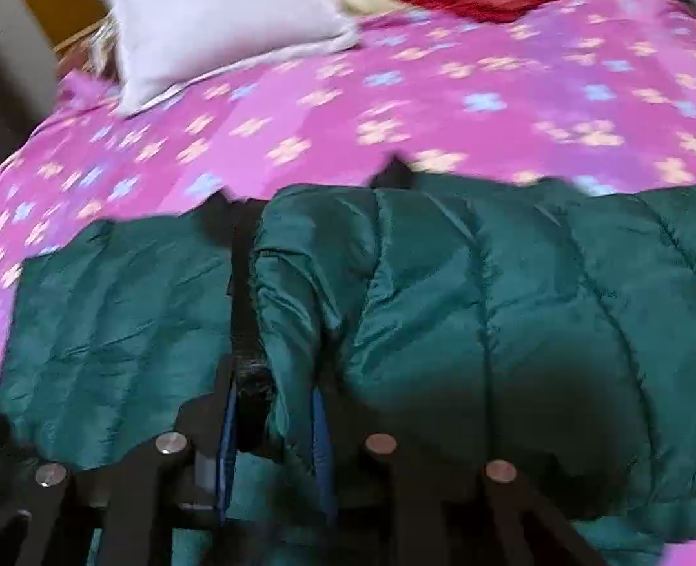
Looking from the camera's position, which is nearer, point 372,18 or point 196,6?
point 196,6

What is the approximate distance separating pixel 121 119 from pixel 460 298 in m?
0.642

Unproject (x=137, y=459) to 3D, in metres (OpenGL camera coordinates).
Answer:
(-0.039, -0.035, -0.064)

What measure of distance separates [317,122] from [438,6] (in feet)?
1.508

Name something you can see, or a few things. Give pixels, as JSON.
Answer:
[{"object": "green jacket", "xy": [480, 328]}]

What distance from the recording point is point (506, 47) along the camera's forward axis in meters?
0.443

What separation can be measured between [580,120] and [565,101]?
1.47 inches

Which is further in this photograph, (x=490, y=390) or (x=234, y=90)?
(x=234, y=90)

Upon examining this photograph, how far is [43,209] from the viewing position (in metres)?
0.437

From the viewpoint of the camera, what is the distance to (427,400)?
144 mm

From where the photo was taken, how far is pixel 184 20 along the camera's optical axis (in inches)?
19.97

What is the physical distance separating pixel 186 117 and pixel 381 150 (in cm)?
30.8

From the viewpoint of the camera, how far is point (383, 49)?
48.2cm

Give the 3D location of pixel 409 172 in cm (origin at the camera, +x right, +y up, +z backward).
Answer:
(4.4, 7.5, -26.5)

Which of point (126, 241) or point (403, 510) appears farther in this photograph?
point (126, 241)

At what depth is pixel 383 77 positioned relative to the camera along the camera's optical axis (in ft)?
1.396

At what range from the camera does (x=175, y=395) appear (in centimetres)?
17.3

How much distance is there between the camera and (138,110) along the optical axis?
54.1 cm
